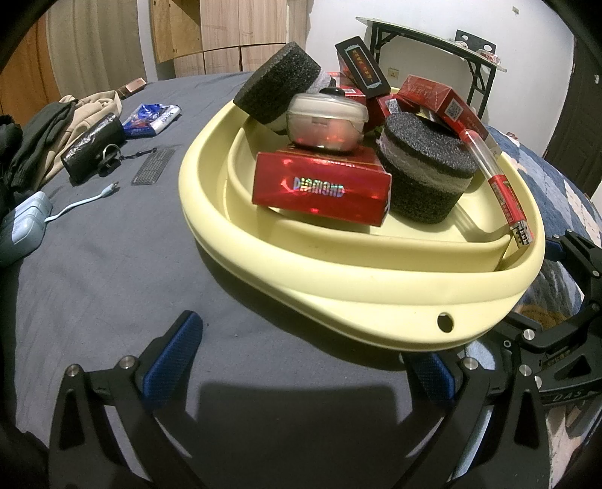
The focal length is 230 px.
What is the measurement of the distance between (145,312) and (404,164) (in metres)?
0.15

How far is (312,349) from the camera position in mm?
92

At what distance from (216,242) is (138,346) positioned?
0.07 metres

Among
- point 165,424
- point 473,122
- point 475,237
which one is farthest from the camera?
point 475,237

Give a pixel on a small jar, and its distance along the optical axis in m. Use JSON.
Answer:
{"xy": [327, 124], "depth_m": 0.091}

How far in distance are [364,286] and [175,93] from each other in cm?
39.1

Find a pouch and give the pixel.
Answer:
(93, 147)

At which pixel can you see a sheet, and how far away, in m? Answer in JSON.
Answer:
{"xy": [113, 263], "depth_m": 0.111}

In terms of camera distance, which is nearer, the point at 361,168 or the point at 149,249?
the point at 361,168

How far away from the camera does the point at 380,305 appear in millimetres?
65

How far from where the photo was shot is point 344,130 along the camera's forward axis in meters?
0.09

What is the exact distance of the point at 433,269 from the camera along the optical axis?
0.08 meters

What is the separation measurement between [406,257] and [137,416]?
0.350 ft

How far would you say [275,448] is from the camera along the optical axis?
0.218 feet

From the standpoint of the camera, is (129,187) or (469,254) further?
(129,187)

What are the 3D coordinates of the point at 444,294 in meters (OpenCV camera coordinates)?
(0.048, 0.014, 0.064)

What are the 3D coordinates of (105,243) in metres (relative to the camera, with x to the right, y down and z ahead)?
(-0.134, -0.006, 0.119)

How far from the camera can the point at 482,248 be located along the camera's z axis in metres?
0.07

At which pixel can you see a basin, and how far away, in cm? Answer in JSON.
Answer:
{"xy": [376, 286], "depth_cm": 6.6}

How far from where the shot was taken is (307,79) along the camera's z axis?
0.11 meters

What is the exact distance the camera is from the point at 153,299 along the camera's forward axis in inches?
3.97
